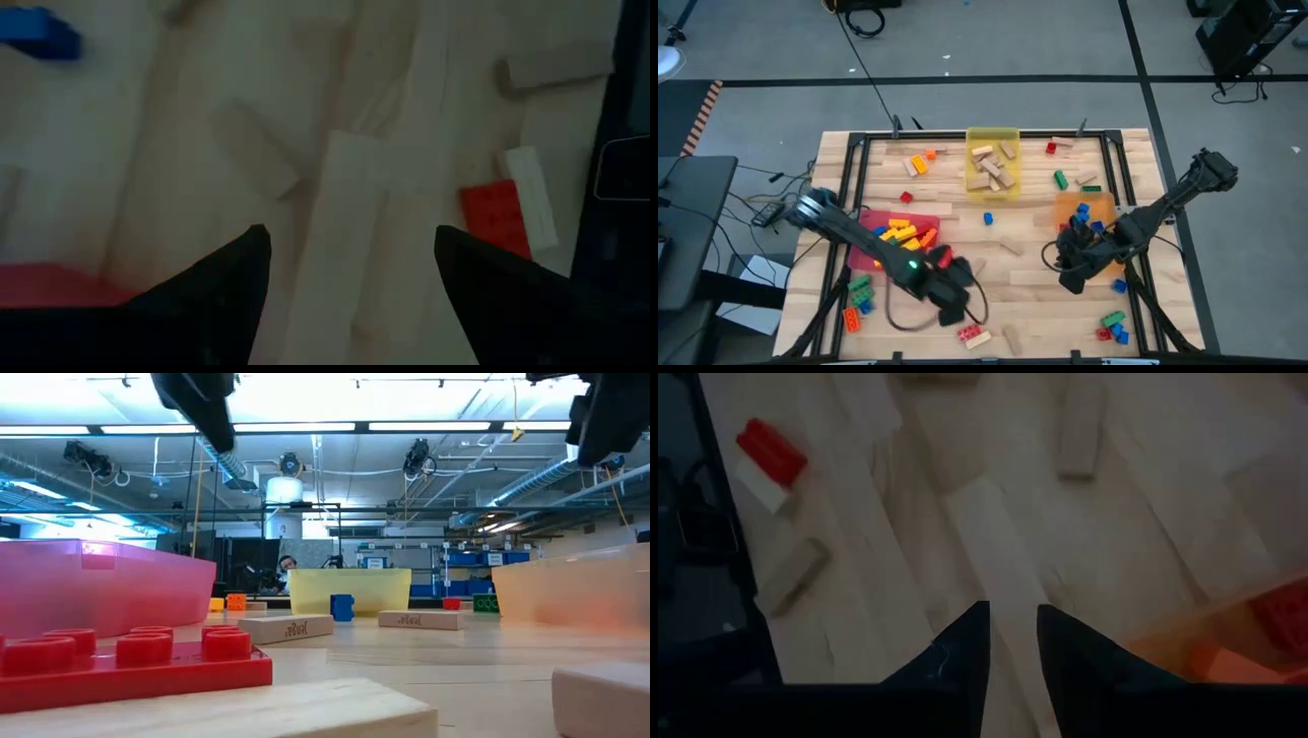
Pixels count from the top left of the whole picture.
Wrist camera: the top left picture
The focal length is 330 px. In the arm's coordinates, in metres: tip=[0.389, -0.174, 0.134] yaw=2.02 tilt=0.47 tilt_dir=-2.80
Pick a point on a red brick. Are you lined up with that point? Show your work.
Red brick: pixel (495, 218)
Going straight down, the gripper lands at: (332, 232)
Offset right in the picture ≈ 0.110 m
Offset up in the picture ≈ 0.010 m
Picture right, in the arm's axes = (cos(yaw), sin(yaw)) = (cos(2.02), sin(2.02)) = (-0.434, 0.901)
Picture up, in the arm's axes = (-sin(yaw), cos(yaw)) = (-0.901, -0.434)
Move = offset right * picture right + offset up * picture up = 0.110 * (-0.434, 0.901) + 0.010 * (-0.901, -0.434) = (-0.057, 0.095) m
Target = tip + move = (0.389, -0.174) + (-0.057, 0.095) = (0.332, -0.079) m
Distance to move = sqrt((-0.057)^2 + 0.095^2) = 0.111 m
Lined up (within 0.02 m)? 0.111 >= 0.02, so no
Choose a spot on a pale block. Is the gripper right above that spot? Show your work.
Pale block: pixel (529, 194)
Going straight down, the gripper lands at: (332, 232)
Offset right in the picture ≈ 0.136 m
Offset up in the picture ≈ 0.027 m
Picture right, in the arm's axes = (cos(yaw), sin(yaw)) = (cos(2.02), sin(2.02)) = (-0.434, 0.901)
Picture up, in the arm's axes = (-sin(yaw), cos(yaw)) = (-0.901, -0.434)
Move = offset right * picture right + offset up * picture up = 0.136 * (-0.434, 0.901) + 0.027 * (-0.901, -0.434) = (-0.083, 0.111) m
Target = tip + move = (0.389, -0.174) + (-0.083, 0.111) = (0.306, -0.063) m
Distance to move = sqrt((-0.083)^2 + 0.111^2) = 0.139 m
Lined up (within 0.02 m)? 0.139 >= 0.02, so no
